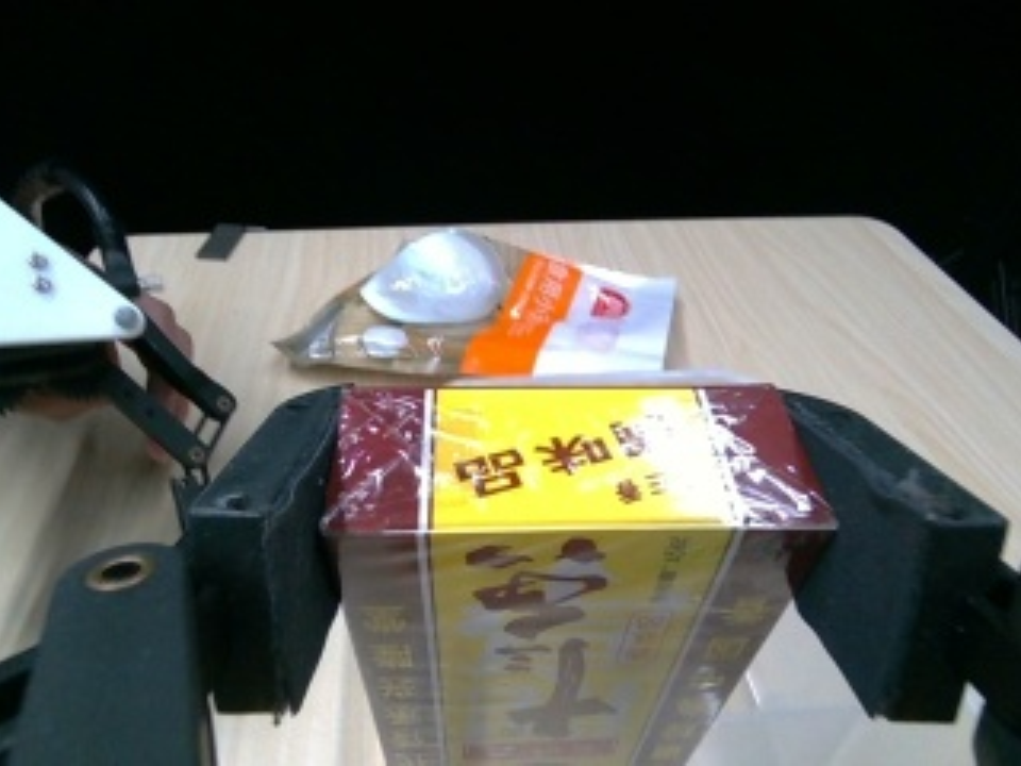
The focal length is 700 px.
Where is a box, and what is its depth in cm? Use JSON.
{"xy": [579, 531], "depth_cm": 7.7}
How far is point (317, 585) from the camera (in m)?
0.080
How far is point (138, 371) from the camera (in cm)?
38.2
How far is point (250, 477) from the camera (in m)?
0.074
